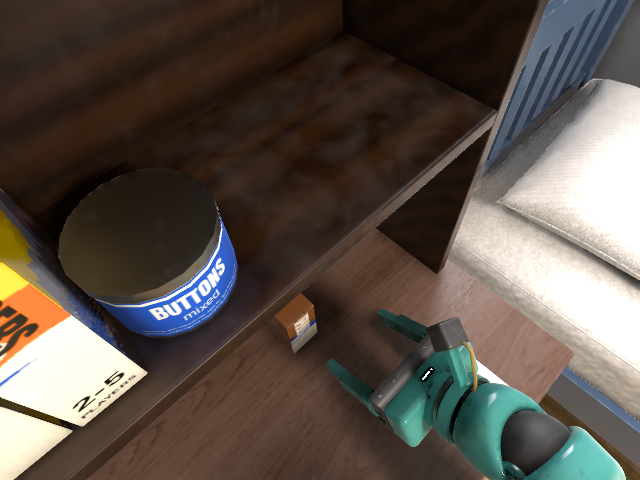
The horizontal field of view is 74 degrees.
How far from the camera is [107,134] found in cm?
37.8

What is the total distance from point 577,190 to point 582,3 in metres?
0.436

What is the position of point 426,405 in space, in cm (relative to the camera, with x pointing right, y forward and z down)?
(10.0, 39.8, 15.6)

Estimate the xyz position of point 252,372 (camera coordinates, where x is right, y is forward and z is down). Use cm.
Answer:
(-10.0, 63.0, 19.7)

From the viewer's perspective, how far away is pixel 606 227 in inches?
37.20

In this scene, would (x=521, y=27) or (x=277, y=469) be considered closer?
(x=521, y=27)

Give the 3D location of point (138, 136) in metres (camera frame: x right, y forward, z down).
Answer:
(-0.172, 0.401, -0.098)

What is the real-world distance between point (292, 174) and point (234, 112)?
0.358 feet

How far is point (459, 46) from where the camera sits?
0.410 m

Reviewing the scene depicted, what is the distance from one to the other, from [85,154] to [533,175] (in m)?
1.005

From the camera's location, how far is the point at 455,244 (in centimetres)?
109.7

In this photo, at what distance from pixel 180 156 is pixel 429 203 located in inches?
13.69

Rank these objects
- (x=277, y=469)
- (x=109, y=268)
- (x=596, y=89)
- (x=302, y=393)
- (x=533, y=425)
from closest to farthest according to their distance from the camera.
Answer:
(x=109, y=268)
(x=533, y=425)
(x=277, y=469)
(x=302, y=393)
(x=596, y=89)

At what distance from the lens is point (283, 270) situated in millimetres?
332

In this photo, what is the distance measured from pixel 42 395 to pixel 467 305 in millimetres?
587

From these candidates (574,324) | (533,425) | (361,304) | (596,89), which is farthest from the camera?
(596,89)

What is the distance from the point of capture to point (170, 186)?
0.292m

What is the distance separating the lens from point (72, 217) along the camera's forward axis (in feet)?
0.923

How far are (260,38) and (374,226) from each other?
232 mm

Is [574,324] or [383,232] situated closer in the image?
[383,232]

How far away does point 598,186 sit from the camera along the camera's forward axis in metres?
0.974

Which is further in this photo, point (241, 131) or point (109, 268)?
point (241, 131)

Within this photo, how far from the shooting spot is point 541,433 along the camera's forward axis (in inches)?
12.94
